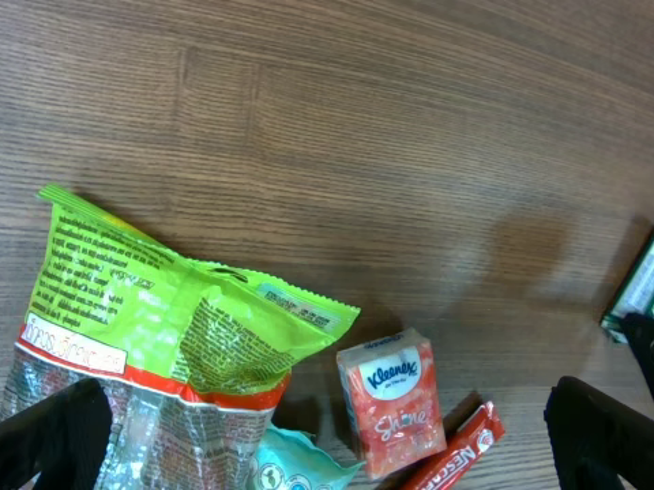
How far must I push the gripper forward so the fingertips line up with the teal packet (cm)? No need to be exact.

9 centimeters

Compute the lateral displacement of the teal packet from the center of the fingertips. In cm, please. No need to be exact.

2 centimeters left

